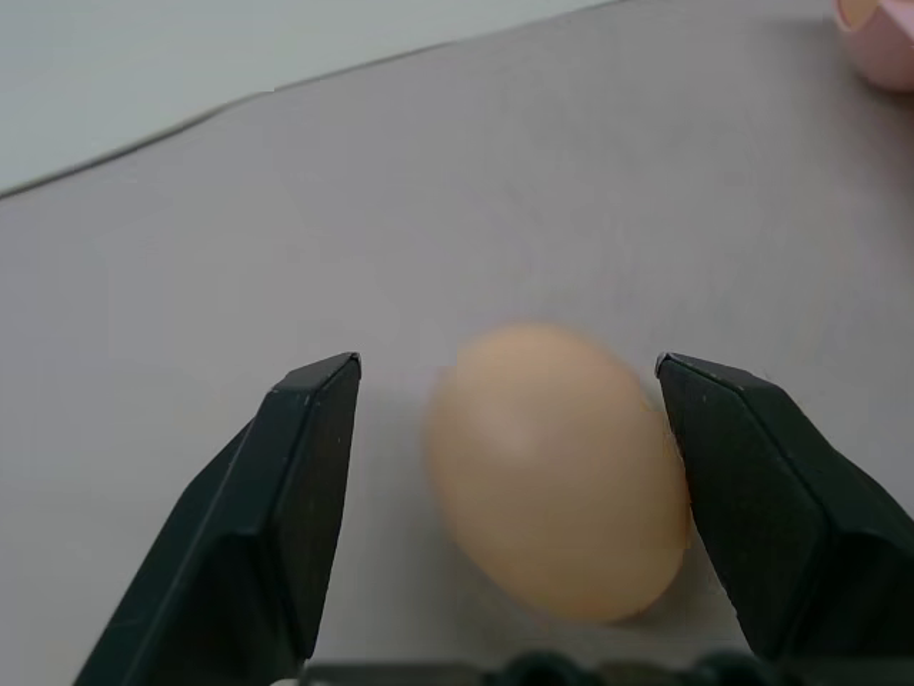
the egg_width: 1.5 inches
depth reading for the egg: 3.1 inches
